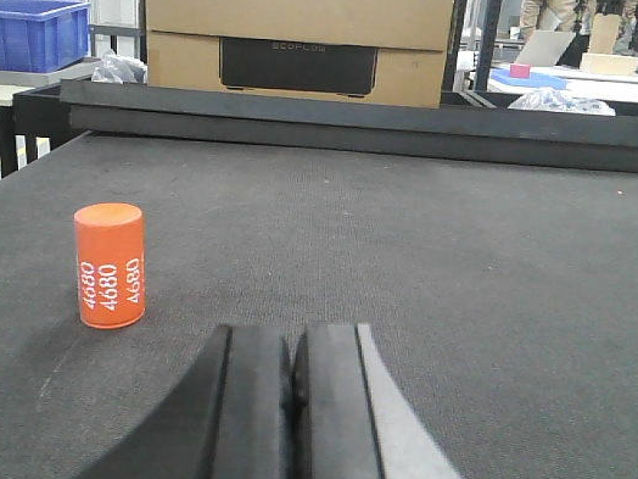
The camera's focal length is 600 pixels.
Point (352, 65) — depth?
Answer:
Around 92.6 cm.
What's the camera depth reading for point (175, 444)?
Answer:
Somewhere near 8.4 cm.
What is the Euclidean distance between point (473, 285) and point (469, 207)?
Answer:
21.9 cm
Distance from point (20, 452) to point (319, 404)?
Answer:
That's roughly 28.1 cm.
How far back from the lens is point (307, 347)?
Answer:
Maybe 11.0 cm.
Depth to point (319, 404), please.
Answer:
That's 9.4 cm.
